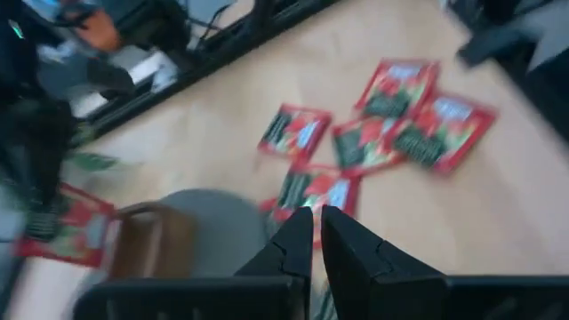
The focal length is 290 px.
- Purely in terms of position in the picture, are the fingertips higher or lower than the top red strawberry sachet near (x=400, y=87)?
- The fingertips are lower in the picture.
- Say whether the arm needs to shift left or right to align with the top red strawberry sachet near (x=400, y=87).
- Right, that's it.
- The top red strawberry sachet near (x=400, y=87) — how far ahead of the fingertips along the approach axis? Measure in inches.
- Approx. 8.2 in.
